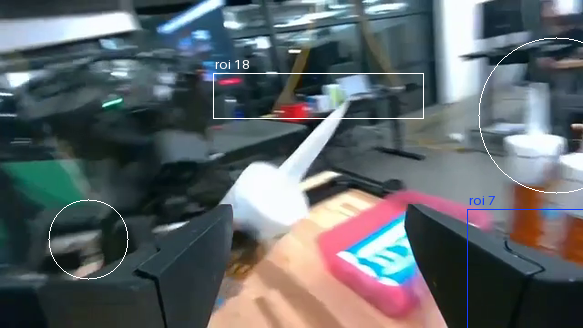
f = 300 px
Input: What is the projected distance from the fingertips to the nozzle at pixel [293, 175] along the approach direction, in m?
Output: 0.088m
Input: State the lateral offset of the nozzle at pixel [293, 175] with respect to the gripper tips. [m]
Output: 0.013m left
